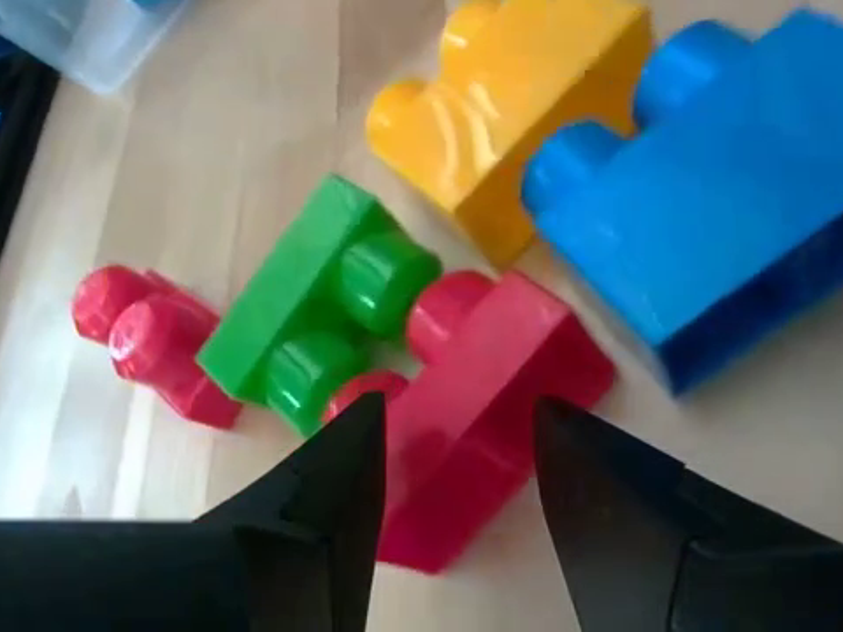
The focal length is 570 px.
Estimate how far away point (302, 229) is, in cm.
15.5
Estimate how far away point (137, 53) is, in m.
0.33
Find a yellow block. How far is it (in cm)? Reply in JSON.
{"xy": [503, 97], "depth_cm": 13.8}
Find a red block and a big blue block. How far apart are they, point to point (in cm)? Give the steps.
Red block: at (485, 413), depth ≈ 11.2 cm
Big blue block: at (756, 185), depth ≈ 10.0 cm
Difference across the image ≈ 6.3 cm
Depth difference = 11.2 − 10.0 = 1.2 cm
Distance = √(difference across the image² + depth difference²) = √(6.3² + 1.2²) = 6.4 cm
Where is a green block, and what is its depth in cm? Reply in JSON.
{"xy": [309, 316], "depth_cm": 14.8}
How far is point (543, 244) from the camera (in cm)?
15.2
